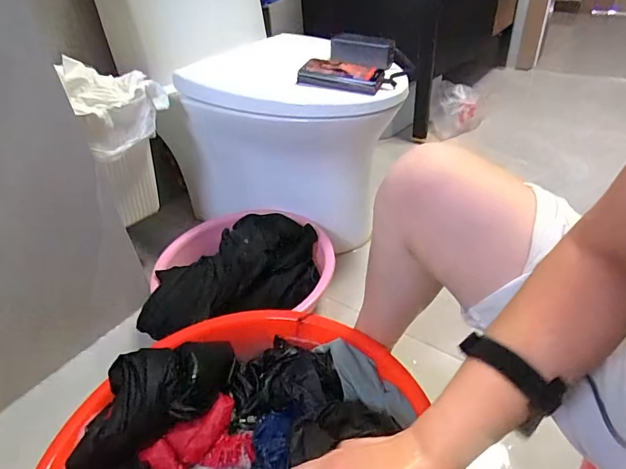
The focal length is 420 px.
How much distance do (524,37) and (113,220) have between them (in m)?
1.918

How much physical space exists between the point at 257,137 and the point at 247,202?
10.61 inches

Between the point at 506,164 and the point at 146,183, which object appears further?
the point at 506,164

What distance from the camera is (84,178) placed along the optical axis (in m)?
0.809

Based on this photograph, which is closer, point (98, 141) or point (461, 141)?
point (98, 141)

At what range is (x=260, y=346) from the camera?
687mm

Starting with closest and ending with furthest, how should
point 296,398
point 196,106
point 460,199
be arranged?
point 460,199
point 296,398
point 196,106

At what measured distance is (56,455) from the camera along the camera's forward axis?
544mm

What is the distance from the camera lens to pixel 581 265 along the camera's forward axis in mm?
308

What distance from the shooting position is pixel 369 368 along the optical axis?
24.17 inches

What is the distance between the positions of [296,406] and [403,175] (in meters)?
0.346

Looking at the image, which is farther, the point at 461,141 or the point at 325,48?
the point at 461,141

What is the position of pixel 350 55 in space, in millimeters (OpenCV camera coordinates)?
(81, -386, 900)

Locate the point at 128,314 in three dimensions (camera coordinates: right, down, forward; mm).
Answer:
(-405, 176, 944)

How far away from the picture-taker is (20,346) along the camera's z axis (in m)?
0.780

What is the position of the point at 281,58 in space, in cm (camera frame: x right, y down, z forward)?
(-8.3, -47.2, 112.8)

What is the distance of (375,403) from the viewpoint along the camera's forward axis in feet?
1.871

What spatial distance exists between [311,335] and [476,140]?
124.8 cm

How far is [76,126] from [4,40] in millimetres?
154

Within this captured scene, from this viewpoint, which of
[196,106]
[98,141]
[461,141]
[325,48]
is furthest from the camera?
[461,141]

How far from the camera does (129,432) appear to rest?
54.3cm

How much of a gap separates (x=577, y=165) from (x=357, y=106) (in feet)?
2.698

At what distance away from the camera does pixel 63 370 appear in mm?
852
